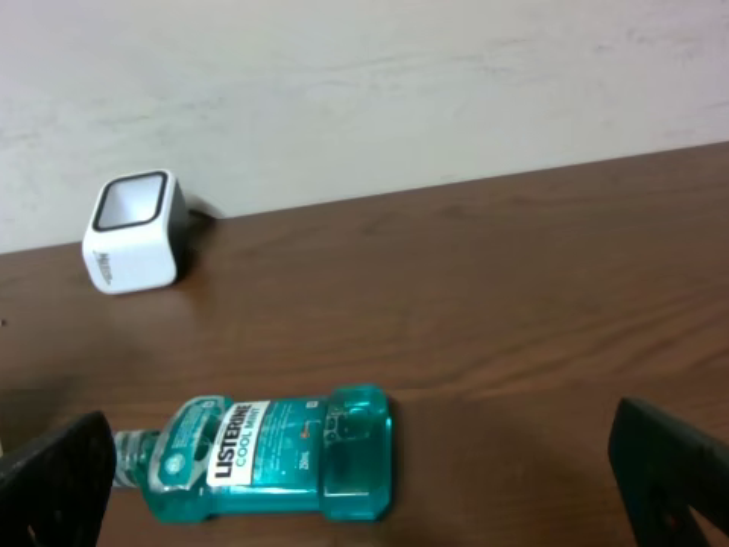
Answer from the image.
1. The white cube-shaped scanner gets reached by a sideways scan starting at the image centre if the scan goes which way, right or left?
Left.
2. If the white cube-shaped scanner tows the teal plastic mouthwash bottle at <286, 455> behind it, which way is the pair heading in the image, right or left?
Left.
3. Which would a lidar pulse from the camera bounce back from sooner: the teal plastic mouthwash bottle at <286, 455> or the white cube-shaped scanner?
The teal plastic mouthwash bottle.
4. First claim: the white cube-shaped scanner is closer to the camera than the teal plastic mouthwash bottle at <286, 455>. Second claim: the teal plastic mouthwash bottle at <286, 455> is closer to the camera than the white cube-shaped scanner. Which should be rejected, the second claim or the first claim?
The first claim.
